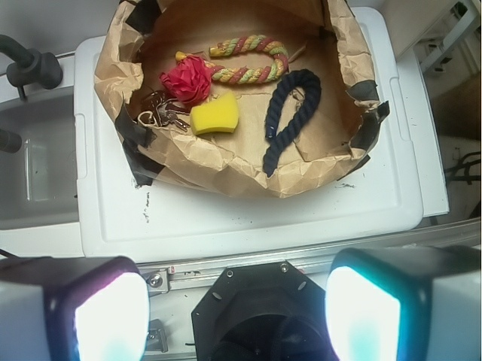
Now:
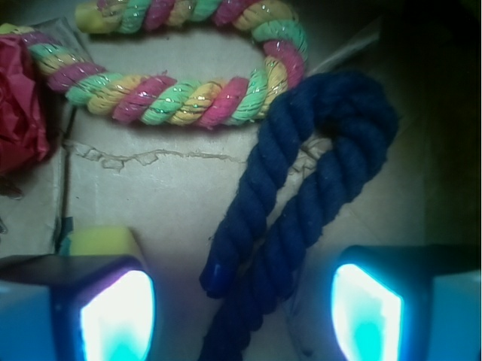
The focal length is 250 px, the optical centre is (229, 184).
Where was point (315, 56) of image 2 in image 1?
[291, 57]
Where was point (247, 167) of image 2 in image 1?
[273, 96]
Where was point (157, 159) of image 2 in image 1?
[241, 96]
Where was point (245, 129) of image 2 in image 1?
[270, 83]
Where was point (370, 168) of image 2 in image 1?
[313, 89]
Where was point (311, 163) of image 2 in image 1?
[294, 92]
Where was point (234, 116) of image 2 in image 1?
[268, 78]
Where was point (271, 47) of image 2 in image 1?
[276, 56]
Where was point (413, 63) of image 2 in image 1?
[327, 54]
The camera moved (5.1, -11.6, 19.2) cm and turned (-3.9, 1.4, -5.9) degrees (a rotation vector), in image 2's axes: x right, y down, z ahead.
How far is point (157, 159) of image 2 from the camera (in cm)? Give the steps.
Same point in image 1: (241, 96)
Lens distortion: small
Corrected for the turn = (241, 96) rotated by (3.9, -1.4, 5.9) degrees = (245, 78)
Disparity in x = 245 - 157 = 88 px
Pixels from centre = 245 - 229 = 16 px
Depth = (focal length × move right - pixels from centre × move ahead) / disparity = (250 × 5.1 - 16 × 19.2) / 88 = (1275 - 307.2) / 88 = 967.8 / 88 = 11.0 cm
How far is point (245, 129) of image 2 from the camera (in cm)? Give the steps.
Same point in image 1: (270, 83)
Lens distortion: small
Corrected for the turn = (270, 83) rotated by (3.9, -1.4, 5.9) degrees = (276, 68)
Disparity in y = 68 - 129 = -61 px
Pixels from centre = 68 - 184 = -116 px
Depth = (focal length × move down - pixels from centre × move ahead) / disparity = (250 × (-11.6) - (-116) × 19.2) / (-61) = (-2900 - (-2227.2)) / (-61) = -672.8 / (-61) = 11.0 cm
